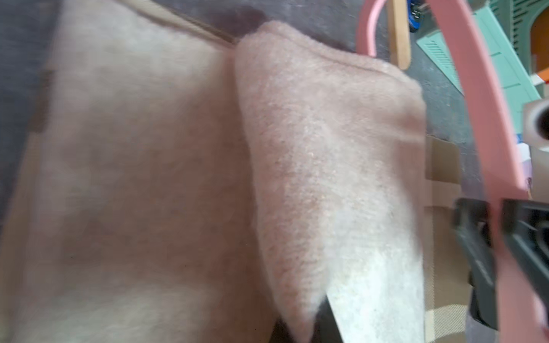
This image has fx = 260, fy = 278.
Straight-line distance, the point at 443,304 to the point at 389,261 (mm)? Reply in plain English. I'd say 251 mm.
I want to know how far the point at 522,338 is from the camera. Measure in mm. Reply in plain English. The depth is 100 mm.
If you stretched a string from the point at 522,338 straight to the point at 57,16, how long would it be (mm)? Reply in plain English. Roughly 265 mm.
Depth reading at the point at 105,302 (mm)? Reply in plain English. Roughly 140 mm.
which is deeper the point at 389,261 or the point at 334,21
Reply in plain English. The point at 334,21, by depth.
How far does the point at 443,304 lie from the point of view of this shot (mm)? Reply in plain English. Estimated at 307 mm.
